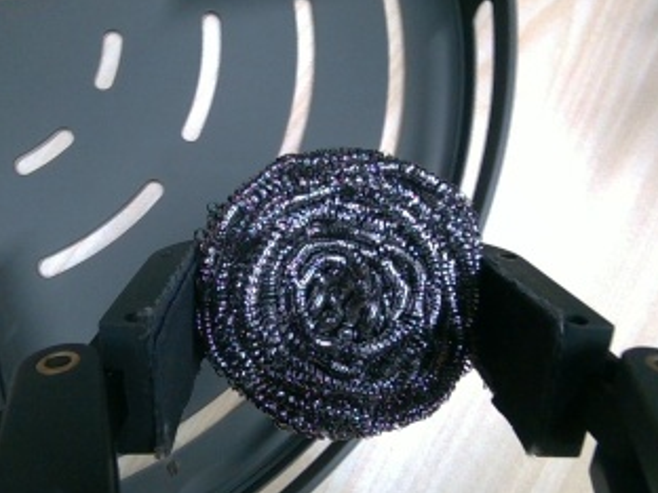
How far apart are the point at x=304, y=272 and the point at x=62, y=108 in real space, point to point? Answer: 14.9 cm
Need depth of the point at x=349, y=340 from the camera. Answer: 8.5 cm
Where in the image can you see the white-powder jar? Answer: No white-powder jar visible
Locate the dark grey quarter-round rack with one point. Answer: x=55, y=87
